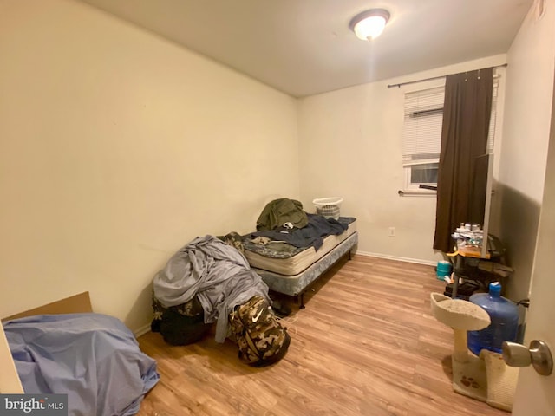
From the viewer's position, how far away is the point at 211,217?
266 cm

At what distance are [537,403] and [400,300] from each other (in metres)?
2.09

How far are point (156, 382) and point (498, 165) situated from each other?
12.8 ft

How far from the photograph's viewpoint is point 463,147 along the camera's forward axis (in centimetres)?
281

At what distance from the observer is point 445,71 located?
9.52 feet

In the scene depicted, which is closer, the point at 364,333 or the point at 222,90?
the point at 364,333

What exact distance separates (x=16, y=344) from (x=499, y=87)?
14.8 ft

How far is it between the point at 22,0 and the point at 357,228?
3912 millimetres

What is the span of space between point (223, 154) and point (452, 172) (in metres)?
2.67

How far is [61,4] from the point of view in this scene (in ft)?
5.22

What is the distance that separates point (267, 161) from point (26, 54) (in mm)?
2423

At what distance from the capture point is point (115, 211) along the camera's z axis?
6.26 feet

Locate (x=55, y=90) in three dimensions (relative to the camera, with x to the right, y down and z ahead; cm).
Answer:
(-144, -76, 159)

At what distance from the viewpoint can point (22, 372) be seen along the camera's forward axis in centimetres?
119

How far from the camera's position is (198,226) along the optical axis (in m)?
2.53

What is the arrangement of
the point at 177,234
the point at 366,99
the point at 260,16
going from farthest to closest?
the point at 366,99 → the point at 177,234 → the point at 260,16

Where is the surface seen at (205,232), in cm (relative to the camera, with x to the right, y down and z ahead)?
(-76, 26, 261)

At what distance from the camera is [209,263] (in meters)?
2.11

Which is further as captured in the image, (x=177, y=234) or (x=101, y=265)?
(x=177, y=234)

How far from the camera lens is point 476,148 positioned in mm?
2756

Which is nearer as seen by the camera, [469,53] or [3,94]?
[3,94]

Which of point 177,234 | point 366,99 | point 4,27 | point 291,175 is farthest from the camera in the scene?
point 291,175

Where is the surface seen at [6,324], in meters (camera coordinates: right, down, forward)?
(-1.53, 0.66, 1.38)
